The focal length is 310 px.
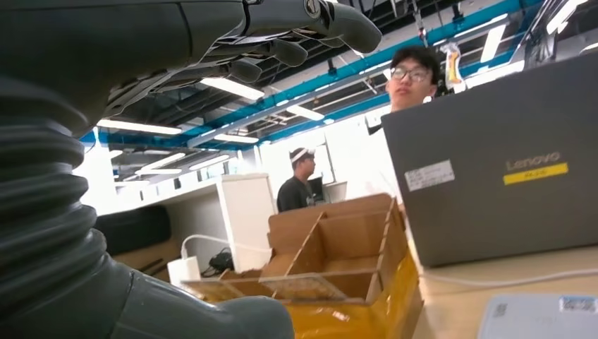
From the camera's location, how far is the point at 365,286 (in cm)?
26.7

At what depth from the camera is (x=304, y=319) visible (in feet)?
0.810

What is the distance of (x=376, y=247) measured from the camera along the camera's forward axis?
362 millimetres

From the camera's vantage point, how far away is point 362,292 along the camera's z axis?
26.9 cm

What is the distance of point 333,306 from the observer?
237 millimetres

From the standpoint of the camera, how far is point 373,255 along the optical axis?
36.5 centimetres
